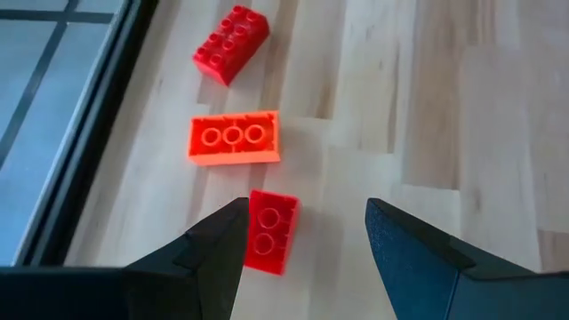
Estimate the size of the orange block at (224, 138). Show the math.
True size ≈ 6.5 cm
Endpoints: (189, 140), (278, 136)
Apparent size = √((278 - 189)² + (140 - 136)²) = 89 px
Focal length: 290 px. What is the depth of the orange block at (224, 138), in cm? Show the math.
Distance from the camera = focal length × true size / apparent size = 290 × 6.5 / 89 = 21.2 cm
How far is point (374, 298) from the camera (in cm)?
17.8
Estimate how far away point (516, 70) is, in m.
0.21
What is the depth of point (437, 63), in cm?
22.2
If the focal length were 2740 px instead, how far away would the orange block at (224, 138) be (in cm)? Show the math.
Distance from the camera = focal length × true size / apparent size = 2740 × 6.5 / 89 = 200.1 cm
